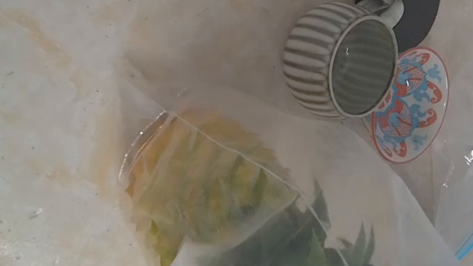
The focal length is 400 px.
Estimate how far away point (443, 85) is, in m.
0.47
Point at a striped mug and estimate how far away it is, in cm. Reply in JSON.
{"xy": [323, 45], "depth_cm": 33.9}
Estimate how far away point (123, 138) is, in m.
0.33
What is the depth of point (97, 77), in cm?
31.3
